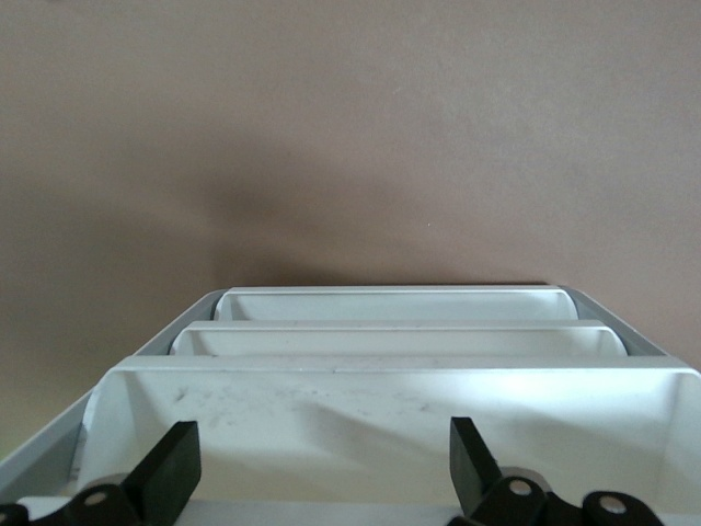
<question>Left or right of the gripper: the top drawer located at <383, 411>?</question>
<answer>right</answer>
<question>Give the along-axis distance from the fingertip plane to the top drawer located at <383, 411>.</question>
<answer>about 2.2 cm</answer>
